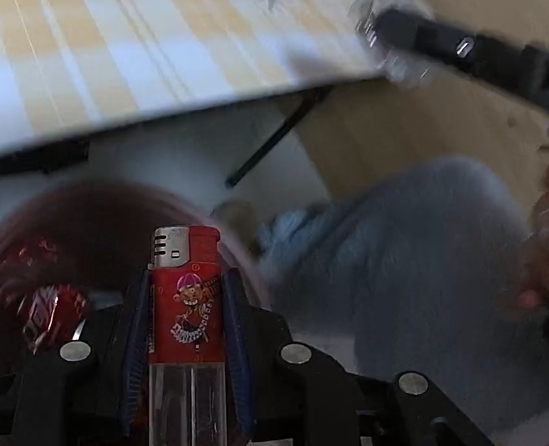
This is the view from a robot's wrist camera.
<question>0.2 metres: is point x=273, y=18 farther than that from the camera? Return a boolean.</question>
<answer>True</answer>
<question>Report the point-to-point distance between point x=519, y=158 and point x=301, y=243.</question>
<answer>The distance is about 0.504 metres.</answer>
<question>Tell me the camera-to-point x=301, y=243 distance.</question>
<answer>0.452 metres.</answer>
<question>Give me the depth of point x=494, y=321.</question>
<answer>The depth is 0.242 metres.</answer>
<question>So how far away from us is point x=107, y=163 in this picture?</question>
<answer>Its depth is about 0.664 metres.</answer>
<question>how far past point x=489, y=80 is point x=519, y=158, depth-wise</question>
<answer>Approximately 0.503 metres.</answer>
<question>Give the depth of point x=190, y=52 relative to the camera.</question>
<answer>Depth: 0.189 metres.</answer>
